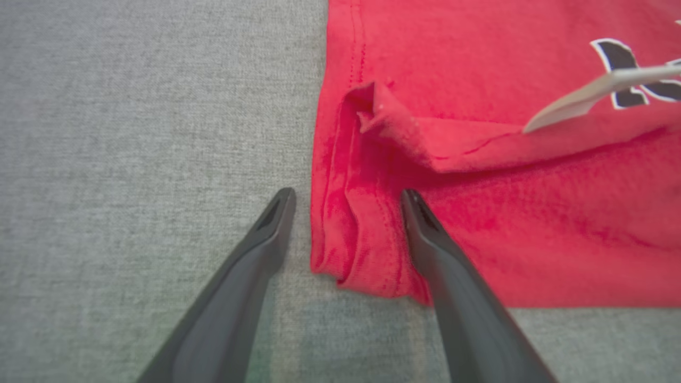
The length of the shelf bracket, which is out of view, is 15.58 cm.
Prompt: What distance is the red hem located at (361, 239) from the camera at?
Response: 8.1 centimetres

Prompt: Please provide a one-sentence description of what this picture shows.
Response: A dark two-fingered gripper is positioned at the edge of a partly folded red cloth on a grey woven surface, with a thin pale object extending in from the right.

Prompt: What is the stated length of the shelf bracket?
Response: 15.58 cm

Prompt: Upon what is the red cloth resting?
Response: The red cloth is resting on a grey woven surface.

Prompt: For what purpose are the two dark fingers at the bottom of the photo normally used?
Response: Gripping and holding objects

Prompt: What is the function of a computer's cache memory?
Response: Cache memory stores frequently used data so that the processor can access it quickly.

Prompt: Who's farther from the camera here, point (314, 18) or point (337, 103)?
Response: point (314, 18)

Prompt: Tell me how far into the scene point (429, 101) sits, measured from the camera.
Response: 11.2 centimetres

